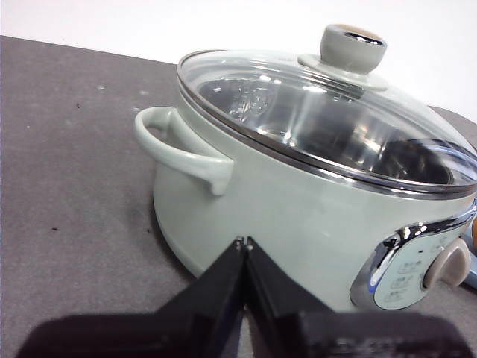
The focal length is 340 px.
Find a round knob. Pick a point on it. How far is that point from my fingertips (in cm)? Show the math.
Where the fingertips would meet: at (243, 247), depth ≈ 13.3 cm
Round knob: at (352, 48), depth ≈ 23.0 cm
Forward = object depth − fingertip depth = 23.0 − 13.3 = 9.7 cm
Right of the fingertips ≈ 7.3 cm
Down from the fingertips ≈ -11.5 cm
Straight-line distance = √(forward² + right² + down²) = √(9.7² + 7.3² + (-11.5)²) = 16.7 cm
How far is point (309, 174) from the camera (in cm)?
17.3
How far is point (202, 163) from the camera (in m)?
0.18
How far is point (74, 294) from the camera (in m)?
0.23
